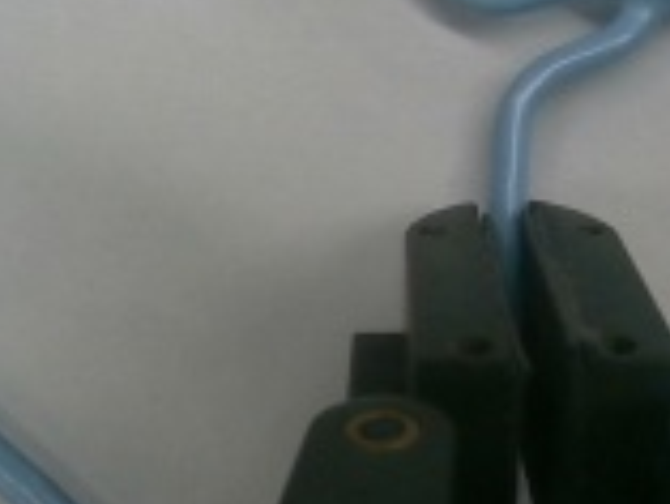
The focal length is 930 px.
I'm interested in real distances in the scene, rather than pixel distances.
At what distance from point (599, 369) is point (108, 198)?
0.227 feet

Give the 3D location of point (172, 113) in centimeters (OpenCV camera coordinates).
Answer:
(-2.0, -1.7, 11.6)

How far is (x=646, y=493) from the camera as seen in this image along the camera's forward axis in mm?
70

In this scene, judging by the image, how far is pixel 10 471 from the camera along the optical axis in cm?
11.6

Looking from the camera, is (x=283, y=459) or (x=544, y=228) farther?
(x=283, y=459)

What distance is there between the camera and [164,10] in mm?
116

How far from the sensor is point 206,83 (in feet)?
0.38

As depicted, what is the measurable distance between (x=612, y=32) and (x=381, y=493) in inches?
2.74

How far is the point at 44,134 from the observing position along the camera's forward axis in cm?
11.8

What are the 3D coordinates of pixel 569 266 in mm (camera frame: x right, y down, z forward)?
(21, 1, 82)

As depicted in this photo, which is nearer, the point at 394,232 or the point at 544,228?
the point at 544,228

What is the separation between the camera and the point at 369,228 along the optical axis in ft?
0.37

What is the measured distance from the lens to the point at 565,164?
109mm

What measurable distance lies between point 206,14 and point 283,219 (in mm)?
27

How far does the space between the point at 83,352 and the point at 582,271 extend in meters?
0.06

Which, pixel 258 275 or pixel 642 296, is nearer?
pixel 642 296

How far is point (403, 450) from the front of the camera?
6.5 cm

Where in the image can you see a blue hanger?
[518,130]
